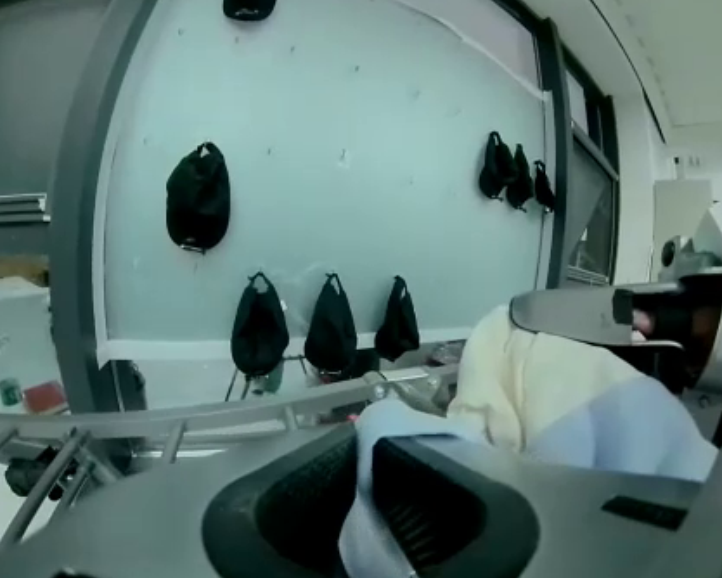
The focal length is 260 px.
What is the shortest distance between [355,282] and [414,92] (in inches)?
25.54

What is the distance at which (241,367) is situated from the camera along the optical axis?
1.961 ft

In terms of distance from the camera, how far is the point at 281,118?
0.590 meters

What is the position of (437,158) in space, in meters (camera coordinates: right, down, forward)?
(0.249, -0.431, 0.794)

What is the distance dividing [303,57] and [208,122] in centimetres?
31.9

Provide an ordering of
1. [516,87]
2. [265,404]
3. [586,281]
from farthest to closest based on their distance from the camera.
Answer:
[586,281] > [516,87] > [265,404]

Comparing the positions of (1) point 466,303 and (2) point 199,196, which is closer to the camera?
(2) point 199,196

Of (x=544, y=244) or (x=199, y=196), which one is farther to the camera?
(x=544, y=244)

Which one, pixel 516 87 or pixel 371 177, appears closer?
pixel 371 177

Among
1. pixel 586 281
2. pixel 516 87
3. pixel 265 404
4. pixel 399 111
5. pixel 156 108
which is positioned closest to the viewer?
pixel 265 404

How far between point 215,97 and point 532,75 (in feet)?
4.781

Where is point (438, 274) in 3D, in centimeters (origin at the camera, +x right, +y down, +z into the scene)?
(26.1, -5.0, 85.8)

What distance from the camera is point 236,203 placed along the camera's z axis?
0.582 m

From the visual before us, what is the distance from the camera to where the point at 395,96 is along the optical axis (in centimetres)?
70.3

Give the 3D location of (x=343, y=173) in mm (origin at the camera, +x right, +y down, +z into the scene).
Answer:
(-47, -313, 678)

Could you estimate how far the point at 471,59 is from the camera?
0.809 meters

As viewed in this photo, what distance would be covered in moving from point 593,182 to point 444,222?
4.571ft

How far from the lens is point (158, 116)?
470mm

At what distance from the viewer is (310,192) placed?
25.64 inches

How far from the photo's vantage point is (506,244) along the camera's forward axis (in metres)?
0.988

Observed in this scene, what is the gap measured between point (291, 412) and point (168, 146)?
25.69 inches

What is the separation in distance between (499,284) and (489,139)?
580 mm

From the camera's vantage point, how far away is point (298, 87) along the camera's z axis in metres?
0.592
